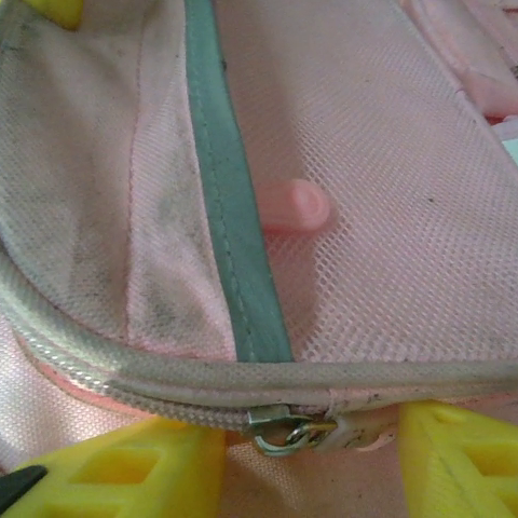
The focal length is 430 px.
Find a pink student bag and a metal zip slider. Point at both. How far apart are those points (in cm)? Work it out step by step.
Pink student bag: at (132, 145), depth ≈ 10.1 cm
Metal zip slider: at (281, 432), depth ≈ 7.8 cm
Offset across the image ≈ 7.0 cm
Depth offset = 10.1 - 7.8 = 2.3 cm
Distance = √(offset across the image² + depth offset²) = √(7.0² + 2.3²) = 7.4 cm
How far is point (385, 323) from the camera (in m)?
0.088
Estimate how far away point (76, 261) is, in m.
0.080
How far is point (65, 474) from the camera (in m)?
0.063
